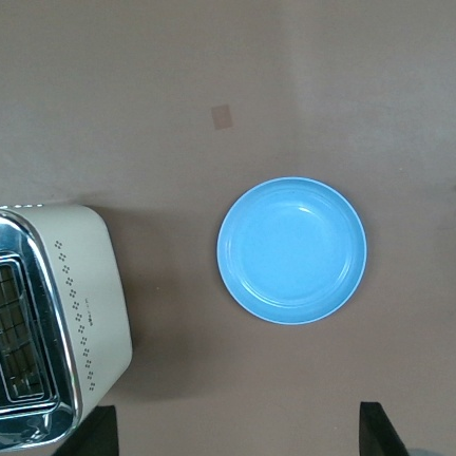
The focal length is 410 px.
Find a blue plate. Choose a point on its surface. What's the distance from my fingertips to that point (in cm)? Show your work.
Where the fingertips would meet: pixel (241, 412), depth ≈ 16.4 cm
Blue plate: pixel (290, 243), depth ≈ 55.8 cm
Ahead = object depth − fingertip depth = 55.8 − 16.4 = 39.4 cm
Right of the fingertips ≈ 4.2 cm
Down from the fingertips ≈ -8.2 cm
Total distance = √(ahead² + right² + down²) = √(39.4² + 4.2² + (-8.2)²) = 40.5 cm
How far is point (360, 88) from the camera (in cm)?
53.5
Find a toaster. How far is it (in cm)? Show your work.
Position in the image: (27, 331)
Opposite edges: (29, 205), (29, 447)
Size in pixels = 447 − 205 = 242 px
Actual size ≈ 25.0 cm
Depth = focal length × actual size / size in pixels = 410 × 25.0 / 242 = 42.4 cm
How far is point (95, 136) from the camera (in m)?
0.55
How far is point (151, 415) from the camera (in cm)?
60.7
